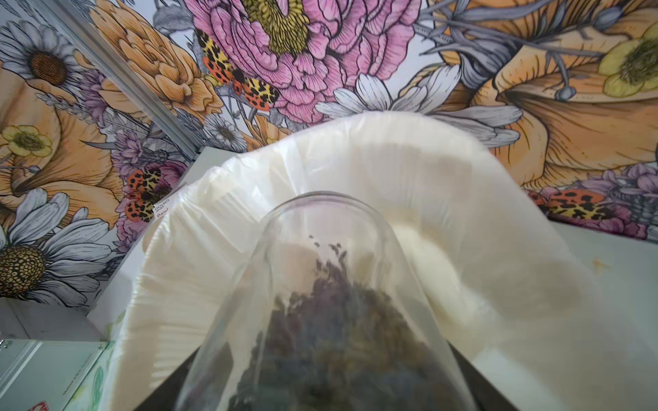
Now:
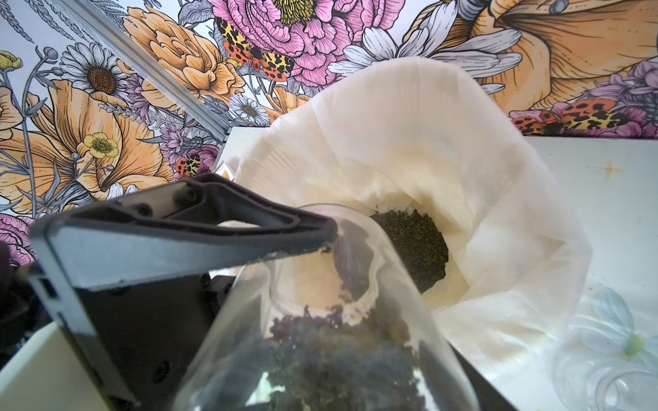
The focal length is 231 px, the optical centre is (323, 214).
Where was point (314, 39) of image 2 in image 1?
[303, 74]
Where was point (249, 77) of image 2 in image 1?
[228, 99]
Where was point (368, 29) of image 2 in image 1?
[363, 75]
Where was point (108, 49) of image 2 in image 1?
[65, 37]
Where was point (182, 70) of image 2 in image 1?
[154, 77]
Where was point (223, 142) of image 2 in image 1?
[192, 160]
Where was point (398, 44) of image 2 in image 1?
[393, 97]
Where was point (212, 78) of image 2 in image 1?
[187, 92]
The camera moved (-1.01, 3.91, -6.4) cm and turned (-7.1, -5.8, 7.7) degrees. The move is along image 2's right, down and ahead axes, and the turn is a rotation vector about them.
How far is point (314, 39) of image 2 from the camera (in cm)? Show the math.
Match in image 1: (303, 74)
Lens distortion: small, but non-square pixels can throw off triangulation
Estimated depth ≈ 39.9 cm
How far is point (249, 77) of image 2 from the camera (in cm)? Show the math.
Match in image 1: (228, 99)
Lens distortion: small, but non-square pixels can throw off triangulation
Estimated depth ≈ 53.8 cm
